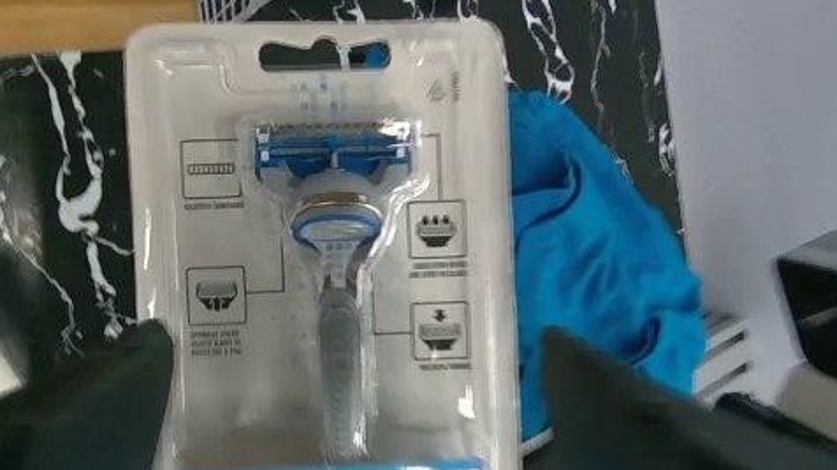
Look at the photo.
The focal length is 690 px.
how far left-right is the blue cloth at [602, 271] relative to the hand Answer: Right by 14.4 centimetres.
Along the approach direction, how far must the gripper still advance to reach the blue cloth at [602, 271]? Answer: 18.3 centimetres.
